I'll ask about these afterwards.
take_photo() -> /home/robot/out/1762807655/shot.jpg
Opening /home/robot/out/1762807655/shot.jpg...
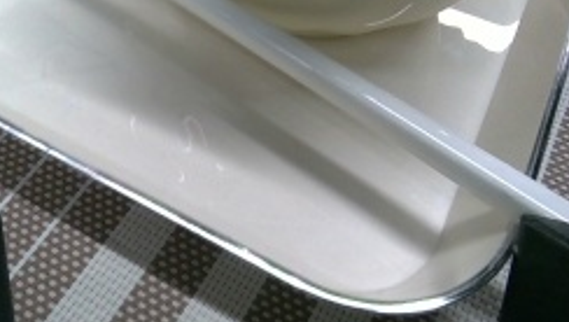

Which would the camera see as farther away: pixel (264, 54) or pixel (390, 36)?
pixel (390, 36)
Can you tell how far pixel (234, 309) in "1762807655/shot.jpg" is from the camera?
about 0.100 m
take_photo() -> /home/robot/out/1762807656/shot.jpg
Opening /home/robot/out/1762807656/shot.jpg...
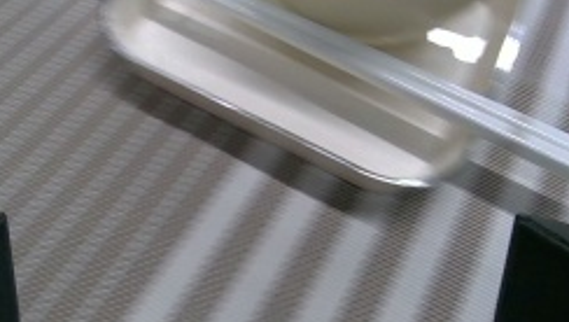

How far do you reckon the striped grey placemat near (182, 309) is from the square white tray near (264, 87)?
about 0.098 m
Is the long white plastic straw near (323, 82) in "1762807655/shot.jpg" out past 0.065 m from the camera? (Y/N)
Y
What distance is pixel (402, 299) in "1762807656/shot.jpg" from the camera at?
about 0.170 m
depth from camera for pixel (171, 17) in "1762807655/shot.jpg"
about 0.139 m
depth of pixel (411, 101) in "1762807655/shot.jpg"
about 0.135 m
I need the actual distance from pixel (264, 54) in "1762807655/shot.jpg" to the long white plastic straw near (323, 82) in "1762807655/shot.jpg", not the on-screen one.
about 0.020 m
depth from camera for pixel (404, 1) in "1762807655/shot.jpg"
about 0.112 m
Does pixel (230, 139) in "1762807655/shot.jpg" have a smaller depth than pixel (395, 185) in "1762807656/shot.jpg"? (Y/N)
Y
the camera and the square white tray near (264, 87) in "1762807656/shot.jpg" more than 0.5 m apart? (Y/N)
N
